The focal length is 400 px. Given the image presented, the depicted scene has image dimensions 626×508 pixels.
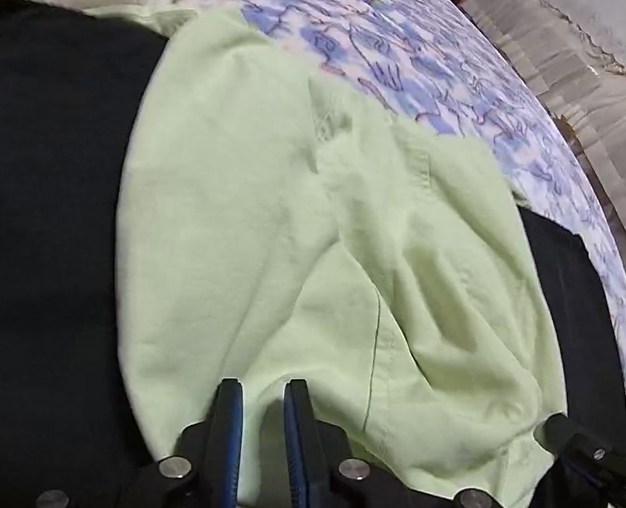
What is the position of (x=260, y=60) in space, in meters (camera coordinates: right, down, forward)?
(-0.022, -0.092, 0.171)

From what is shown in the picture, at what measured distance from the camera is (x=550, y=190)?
16.91 inches

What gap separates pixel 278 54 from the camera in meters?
0.183

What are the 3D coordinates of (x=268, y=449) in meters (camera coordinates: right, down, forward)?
(-0.012, 0.059, 0.110)

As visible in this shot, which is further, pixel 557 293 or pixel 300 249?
pixel 557 293

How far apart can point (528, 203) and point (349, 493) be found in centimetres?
39.3

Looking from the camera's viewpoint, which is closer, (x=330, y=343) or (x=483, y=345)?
(x=330, y=343)

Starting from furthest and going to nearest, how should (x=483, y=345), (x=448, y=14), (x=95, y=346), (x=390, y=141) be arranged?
(x=448, y=14) > (x=390, y=141) > (x=483, y=345) > (x=95, y=346)

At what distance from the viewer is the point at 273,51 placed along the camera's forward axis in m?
0.182

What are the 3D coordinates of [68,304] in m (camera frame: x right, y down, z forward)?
(-0.077, 0.015, 0.108)

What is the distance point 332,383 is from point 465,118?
1.239 feet

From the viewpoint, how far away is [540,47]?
1.188 metres

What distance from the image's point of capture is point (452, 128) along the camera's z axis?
370 millimetres

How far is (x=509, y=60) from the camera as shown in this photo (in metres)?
1.285

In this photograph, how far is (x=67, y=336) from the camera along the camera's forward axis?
0.104 meters

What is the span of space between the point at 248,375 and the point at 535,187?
1.376 feet

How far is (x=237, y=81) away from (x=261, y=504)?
0.521 ft

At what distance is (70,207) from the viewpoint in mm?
121

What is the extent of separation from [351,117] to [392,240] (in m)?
0.080

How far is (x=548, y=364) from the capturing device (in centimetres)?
19.7

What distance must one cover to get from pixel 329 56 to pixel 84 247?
0.891 feet

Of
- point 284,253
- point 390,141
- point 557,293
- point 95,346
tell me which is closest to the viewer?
point 95,346

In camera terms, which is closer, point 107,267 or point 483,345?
point 107,267
